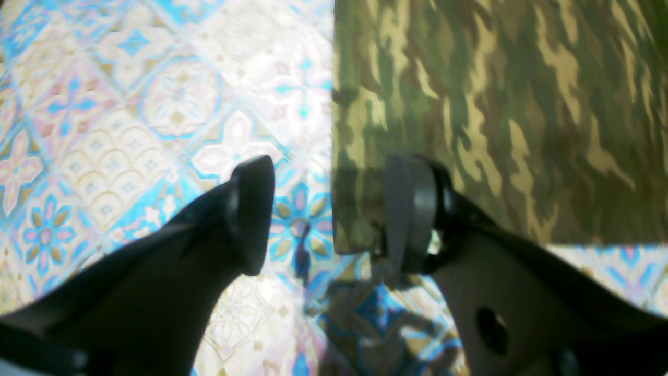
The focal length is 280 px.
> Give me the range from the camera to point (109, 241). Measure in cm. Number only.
26.2
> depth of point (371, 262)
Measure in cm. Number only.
22.4
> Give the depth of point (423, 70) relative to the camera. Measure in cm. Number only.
24.7
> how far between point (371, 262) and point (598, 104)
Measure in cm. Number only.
21.9
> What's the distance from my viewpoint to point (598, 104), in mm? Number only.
221
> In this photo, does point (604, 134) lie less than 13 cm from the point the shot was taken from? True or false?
False
